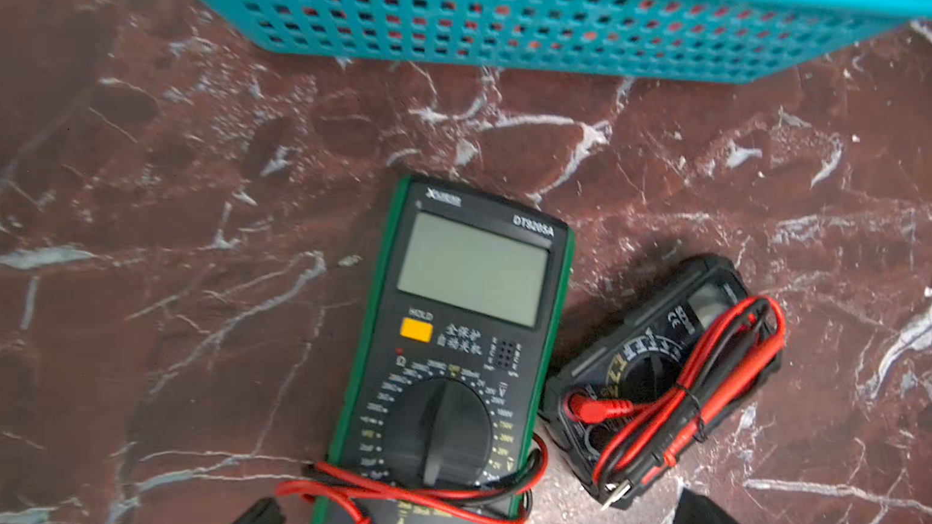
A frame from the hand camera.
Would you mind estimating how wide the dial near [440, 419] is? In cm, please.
4.4 centimetres.

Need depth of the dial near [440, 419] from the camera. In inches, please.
6.5 inches.

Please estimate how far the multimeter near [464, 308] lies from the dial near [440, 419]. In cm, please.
4.5 centimetres.

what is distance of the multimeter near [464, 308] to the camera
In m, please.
0.180 metres.

